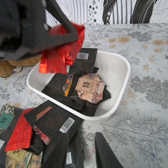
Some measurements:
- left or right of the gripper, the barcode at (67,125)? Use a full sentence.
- Measured against the claw, the barcode at (67,125) lies left.
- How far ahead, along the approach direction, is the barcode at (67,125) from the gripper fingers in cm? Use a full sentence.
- Ignoring sideways offset, the barcode at (67,125) is ahead of the fingertips along the approach axis by 8.3 centimeters.
